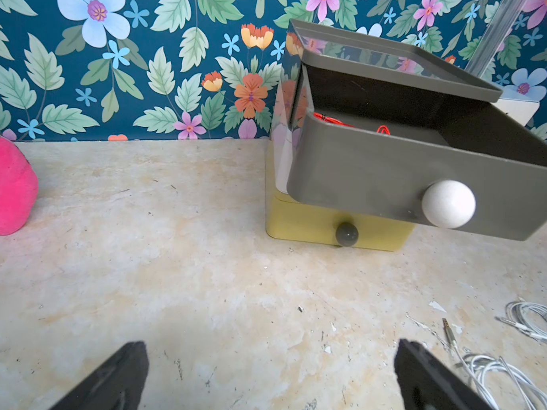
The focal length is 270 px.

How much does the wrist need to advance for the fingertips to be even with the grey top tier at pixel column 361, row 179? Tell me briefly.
101 millimeters ahead.
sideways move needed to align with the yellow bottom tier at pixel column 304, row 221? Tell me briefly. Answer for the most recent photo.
Maybe 36 millimeters right.
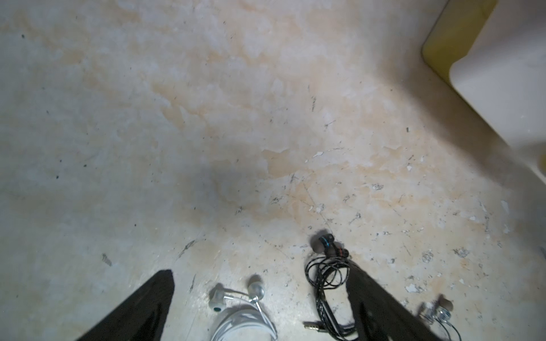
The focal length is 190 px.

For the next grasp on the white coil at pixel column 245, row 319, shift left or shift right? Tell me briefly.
Left, I think.
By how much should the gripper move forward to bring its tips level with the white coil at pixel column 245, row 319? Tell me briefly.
34 millimeters.
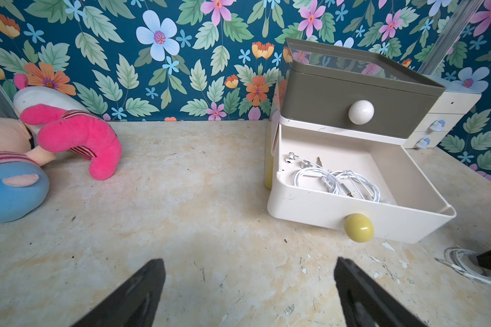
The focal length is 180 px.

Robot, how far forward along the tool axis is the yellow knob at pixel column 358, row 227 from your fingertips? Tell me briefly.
Around 82 millimeters forward.
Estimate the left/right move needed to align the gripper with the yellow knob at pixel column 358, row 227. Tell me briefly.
Probably 112 millimeters right.
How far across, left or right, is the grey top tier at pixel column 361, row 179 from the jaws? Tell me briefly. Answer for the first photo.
Maybe 56 millimeters right.
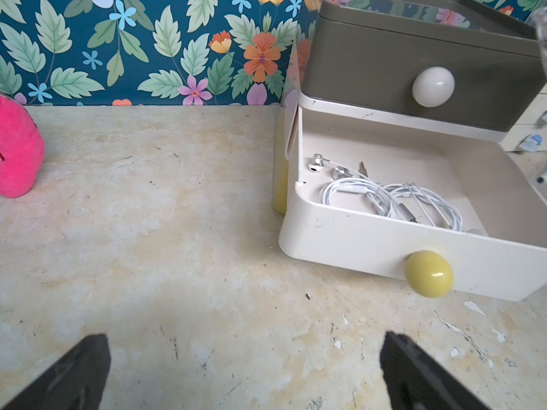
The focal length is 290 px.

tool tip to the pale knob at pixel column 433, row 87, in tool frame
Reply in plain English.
142 millimeters right, 48 millimeters up and 172 millimeters forward in the hand's frame.
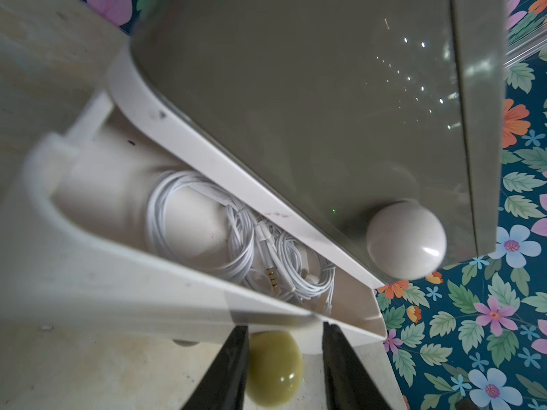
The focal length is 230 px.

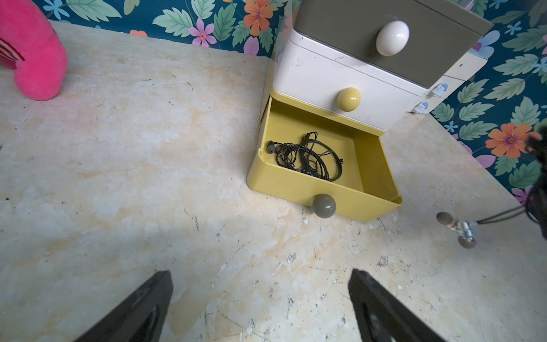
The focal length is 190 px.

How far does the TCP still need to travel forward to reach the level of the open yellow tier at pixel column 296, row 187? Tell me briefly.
Roughly 145 millimeters ahead of the tips.
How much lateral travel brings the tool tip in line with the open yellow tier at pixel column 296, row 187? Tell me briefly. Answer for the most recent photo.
Just about 39 millimeters right.
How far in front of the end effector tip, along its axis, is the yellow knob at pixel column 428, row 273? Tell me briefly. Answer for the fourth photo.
Approximately 82 millimeters.
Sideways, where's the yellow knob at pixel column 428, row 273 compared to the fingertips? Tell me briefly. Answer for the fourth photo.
Should be 116 millimeters right.
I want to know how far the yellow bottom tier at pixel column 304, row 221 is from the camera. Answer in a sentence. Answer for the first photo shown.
I'd say 343 millimeters.
